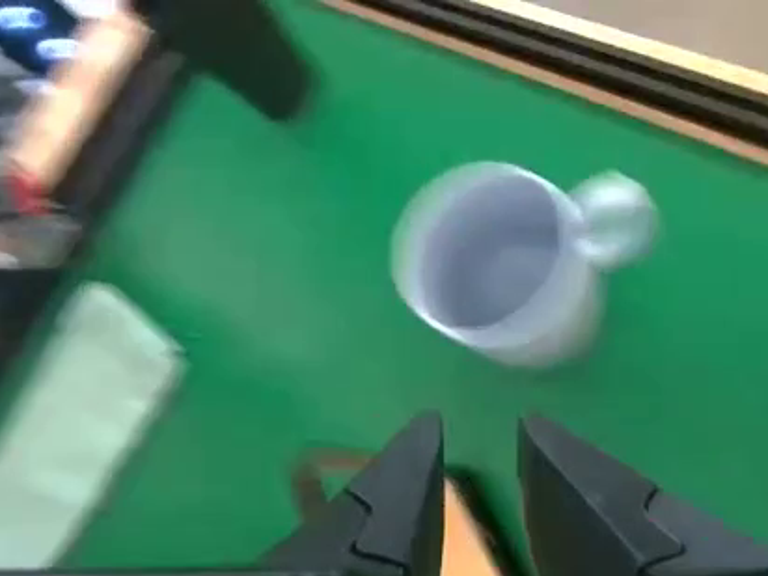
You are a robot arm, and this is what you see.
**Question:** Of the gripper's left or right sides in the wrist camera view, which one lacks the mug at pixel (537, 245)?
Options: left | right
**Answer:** left

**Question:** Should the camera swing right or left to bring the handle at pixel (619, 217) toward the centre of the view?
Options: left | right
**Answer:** right

